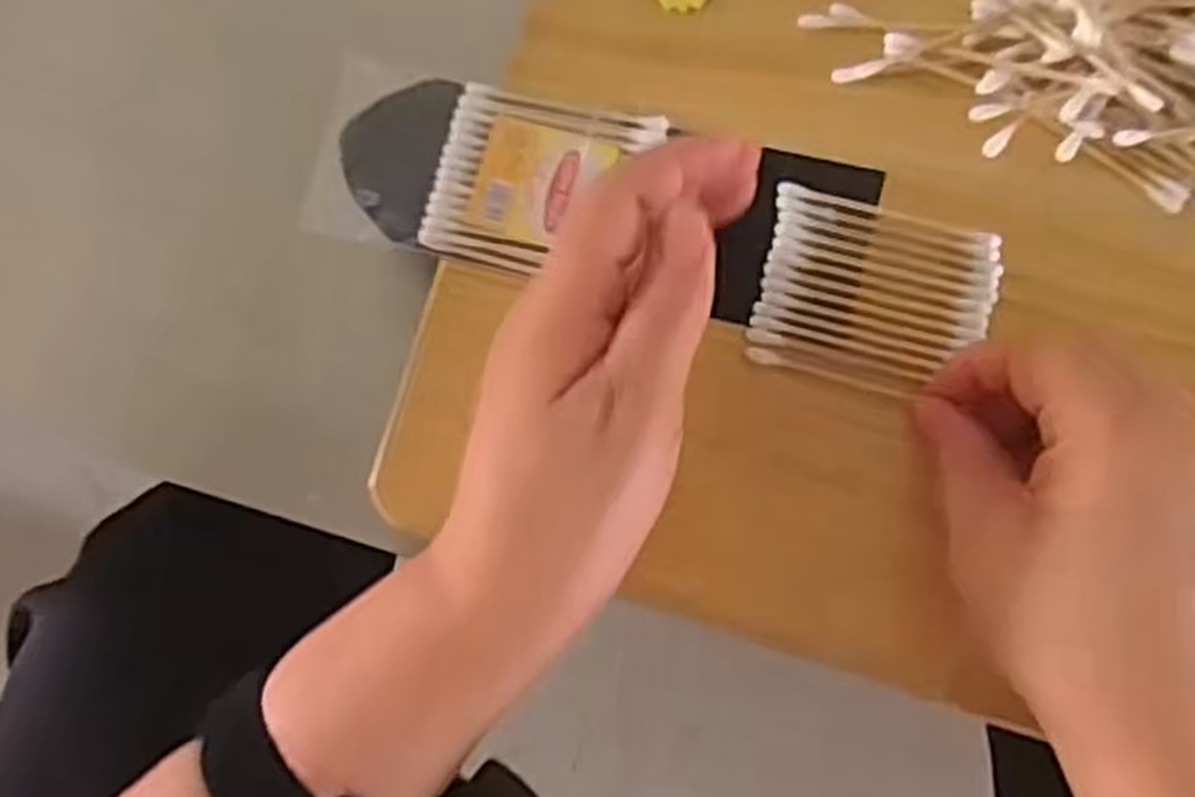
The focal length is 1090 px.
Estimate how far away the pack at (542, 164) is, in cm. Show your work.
Opposite edges: (460, 90), (667, 138)
Real size ≈ 7.2 cm
Size in the image = sqrt((667 - 460)^2 + (138 - 90)^2) = 212 px
Depth = focal length * real size / size in the image = 1090 * 7.2 / 212 = 37.0 cm
